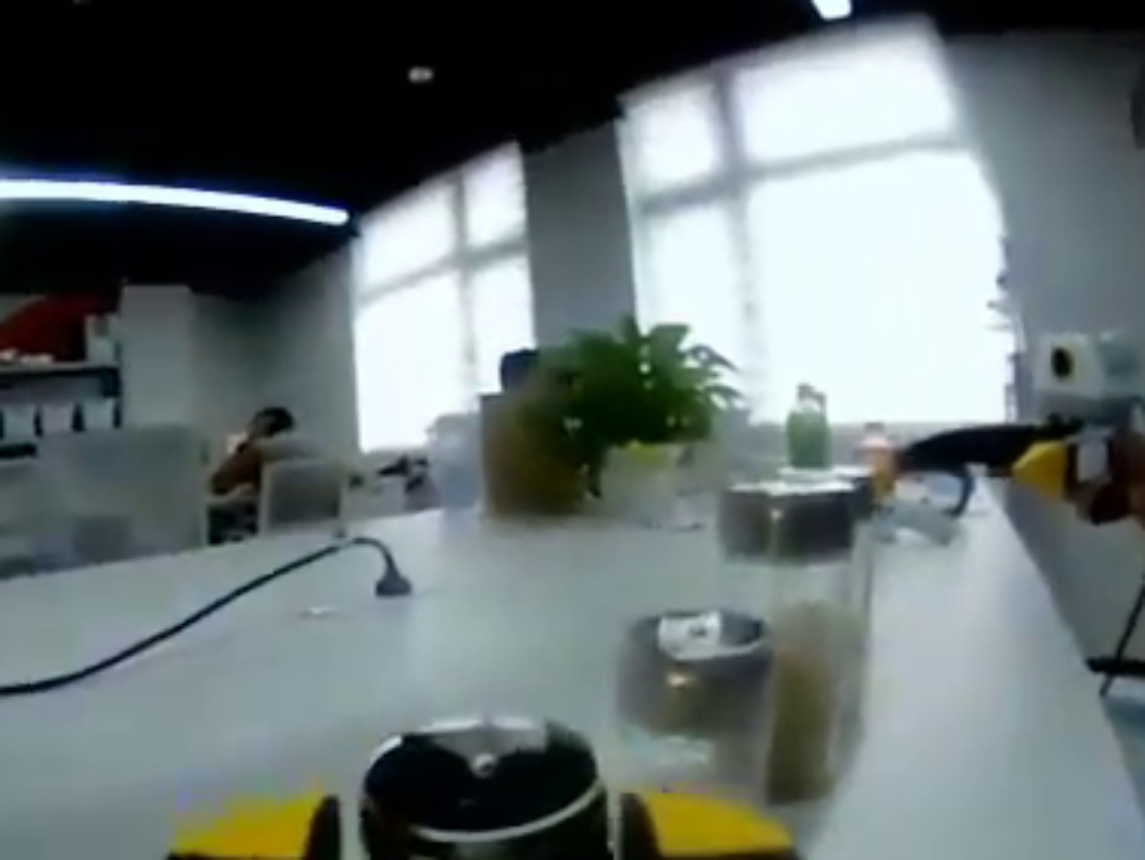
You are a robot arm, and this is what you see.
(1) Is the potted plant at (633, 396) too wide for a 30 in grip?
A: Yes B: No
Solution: B
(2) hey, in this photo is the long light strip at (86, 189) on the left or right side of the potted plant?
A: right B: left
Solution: B
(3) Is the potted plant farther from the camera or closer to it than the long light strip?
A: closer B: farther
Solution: A
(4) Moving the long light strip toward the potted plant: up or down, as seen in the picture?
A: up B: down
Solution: B
